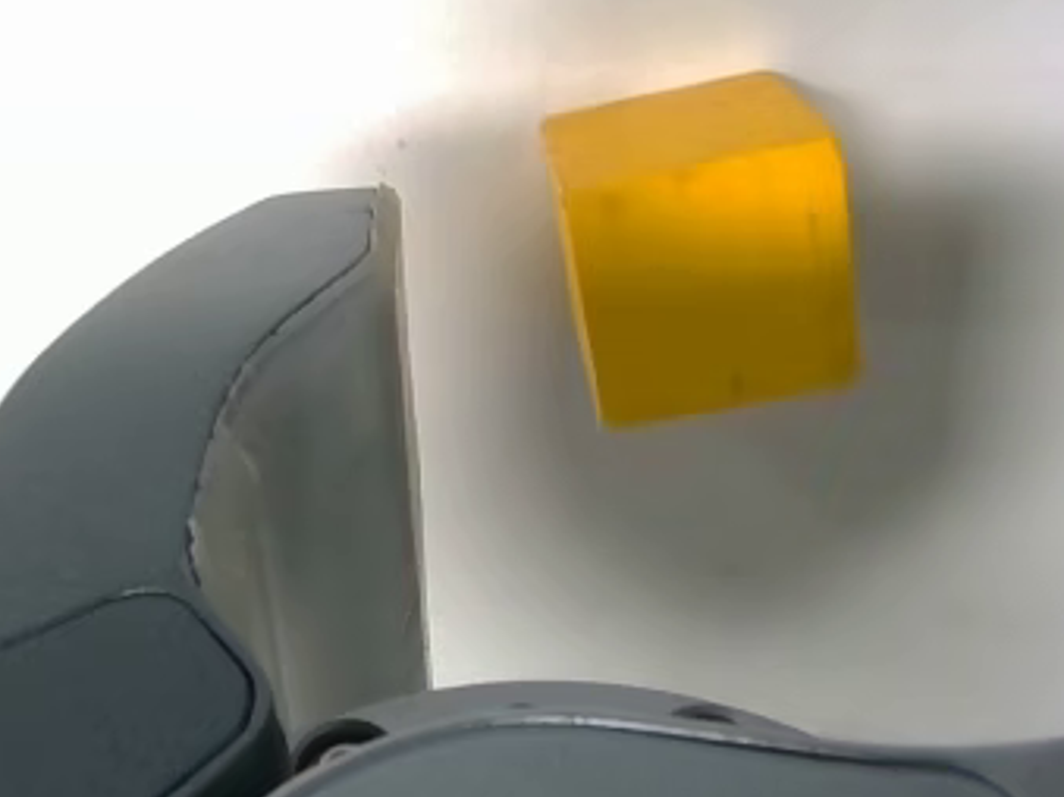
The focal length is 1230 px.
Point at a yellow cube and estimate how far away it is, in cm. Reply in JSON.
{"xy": [707, 249], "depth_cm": 17.8}
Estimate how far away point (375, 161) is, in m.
0.215
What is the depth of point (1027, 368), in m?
0.230
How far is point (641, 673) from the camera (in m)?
0.261
